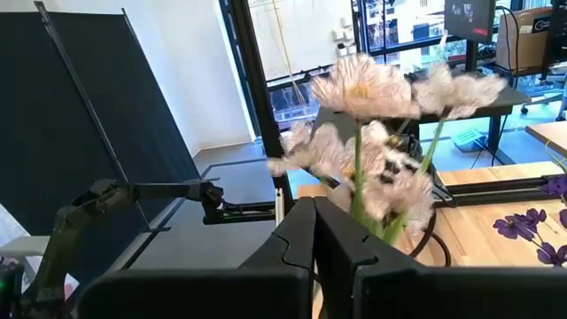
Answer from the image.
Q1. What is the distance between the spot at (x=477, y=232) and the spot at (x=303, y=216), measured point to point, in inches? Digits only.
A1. 29.5

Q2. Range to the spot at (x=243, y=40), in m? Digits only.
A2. 0.664

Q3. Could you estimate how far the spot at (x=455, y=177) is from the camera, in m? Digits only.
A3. 0.879

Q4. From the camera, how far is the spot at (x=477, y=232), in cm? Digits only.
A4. 67.3

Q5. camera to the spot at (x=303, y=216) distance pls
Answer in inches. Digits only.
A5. 3.4

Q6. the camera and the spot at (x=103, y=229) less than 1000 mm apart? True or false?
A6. False.

